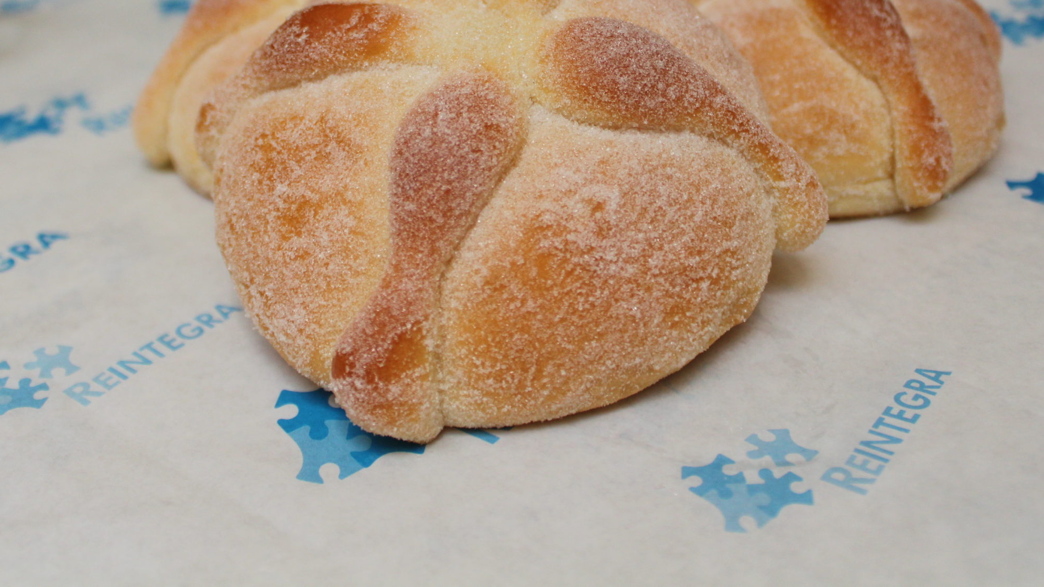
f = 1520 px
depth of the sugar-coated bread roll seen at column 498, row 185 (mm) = 322
